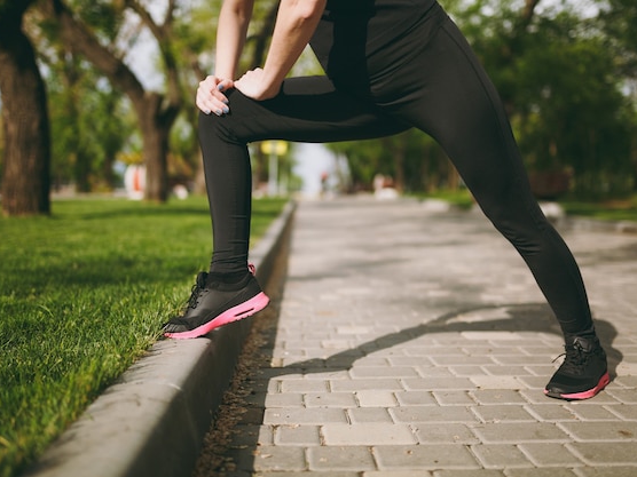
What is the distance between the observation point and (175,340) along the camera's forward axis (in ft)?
8.75

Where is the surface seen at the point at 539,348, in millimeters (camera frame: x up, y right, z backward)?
(-619, 1240, -3707)

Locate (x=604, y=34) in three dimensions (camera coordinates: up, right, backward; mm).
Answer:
(5715, 8010, -18491)

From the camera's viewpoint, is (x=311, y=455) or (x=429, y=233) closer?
(x=311, y=455)

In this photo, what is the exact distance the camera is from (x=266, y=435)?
239 cm

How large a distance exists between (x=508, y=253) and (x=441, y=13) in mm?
6938

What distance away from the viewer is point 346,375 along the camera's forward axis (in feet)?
10.4

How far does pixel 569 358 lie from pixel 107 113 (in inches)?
1373

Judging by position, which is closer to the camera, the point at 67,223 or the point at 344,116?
the point at 344,116

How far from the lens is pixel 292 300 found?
546 centimetres

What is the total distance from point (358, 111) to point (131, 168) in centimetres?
2561

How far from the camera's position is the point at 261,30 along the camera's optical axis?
17329mm

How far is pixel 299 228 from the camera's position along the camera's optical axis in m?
14.1

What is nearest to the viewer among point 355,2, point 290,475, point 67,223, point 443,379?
point 290,475

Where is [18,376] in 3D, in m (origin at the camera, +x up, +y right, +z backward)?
(-0.48, -1.03, -2.25)

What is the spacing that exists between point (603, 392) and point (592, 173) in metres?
22.2

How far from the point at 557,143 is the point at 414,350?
1943 centimetres

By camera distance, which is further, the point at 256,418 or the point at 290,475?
the point at 256,418

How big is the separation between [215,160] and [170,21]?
18141 millimetres

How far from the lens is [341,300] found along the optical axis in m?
5.42

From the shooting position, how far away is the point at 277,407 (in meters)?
2.69

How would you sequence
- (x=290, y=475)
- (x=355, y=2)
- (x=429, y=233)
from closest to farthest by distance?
(x=290, y=475) → (x=355, y=2) → (x=429, y=233)

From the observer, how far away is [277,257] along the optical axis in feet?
27.6
